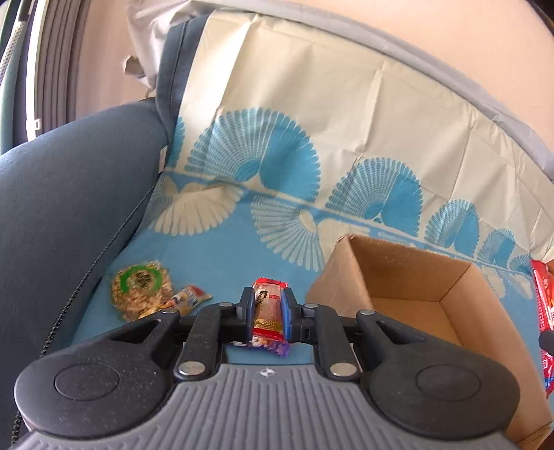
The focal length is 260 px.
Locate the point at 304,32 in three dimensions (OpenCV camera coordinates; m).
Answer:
(0.075, -0.430, 0.427)

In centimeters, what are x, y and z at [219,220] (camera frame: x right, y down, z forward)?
(-8.8, -2.0, 44.7)

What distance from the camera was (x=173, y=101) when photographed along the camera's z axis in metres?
0.461

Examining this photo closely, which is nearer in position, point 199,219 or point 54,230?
point 54,230

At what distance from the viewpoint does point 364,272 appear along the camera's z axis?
0.348 m

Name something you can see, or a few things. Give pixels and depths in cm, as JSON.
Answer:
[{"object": "small red-and-tan snack bar", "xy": [267, 308], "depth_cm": 13.9}, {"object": "open cardboard box", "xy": [409, 276], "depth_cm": 35.8}, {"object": "round green-labelled cake pack", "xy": [139, 289], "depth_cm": 27.9}, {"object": "purple bar", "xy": [268, 345], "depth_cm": 28.2}, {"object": "blue sofa armrest", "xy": [62, 215], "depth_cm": 20.0}, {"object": "yellow wrapped sweet", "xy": [186, 299], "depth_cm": 27.9}]

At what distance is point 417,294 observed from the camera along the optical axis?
15.22 inches

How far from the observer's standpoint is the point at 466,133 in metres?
0.510

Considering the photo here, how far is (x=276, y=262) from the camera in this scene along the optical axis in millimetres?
428

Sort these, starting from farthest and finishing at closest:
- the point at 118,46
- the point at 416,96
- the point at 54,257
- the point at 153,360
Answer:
the point at 118,46, the point at 416,96, the point at 54,257, the point at 153,360

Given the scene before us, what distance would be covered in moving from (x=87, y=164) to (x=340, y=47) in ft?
1.732

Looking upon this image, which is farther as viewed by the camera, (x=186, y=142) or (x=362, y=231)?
(x=362, y=231)

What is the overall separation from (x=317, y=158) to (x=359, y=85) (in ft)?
0.643

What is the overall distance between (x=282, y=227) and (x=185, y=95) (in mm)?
338

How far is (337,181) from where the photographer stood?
0.512 m

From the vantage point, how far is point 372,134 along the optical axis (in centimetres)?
49.9

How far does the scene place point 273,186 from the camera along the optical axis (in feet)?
1.635

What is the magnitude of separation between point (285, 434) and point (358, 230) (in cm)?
54.4
